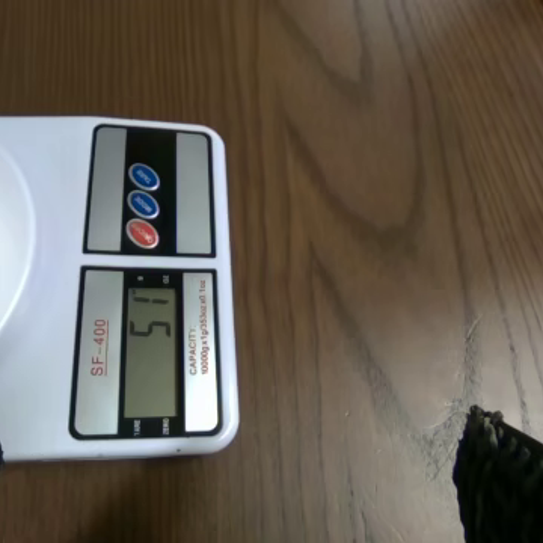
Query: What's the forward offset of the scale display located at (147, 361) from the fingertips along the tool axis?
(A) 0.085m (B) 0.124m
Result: (A)
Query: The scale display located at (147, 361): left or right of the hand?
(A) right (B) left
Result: (B)
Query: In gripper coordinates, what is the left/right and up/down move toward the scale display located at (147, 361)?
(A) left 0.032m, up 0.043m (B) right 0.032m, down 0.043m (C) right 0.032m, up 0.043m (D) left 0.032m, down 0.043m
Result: (D)
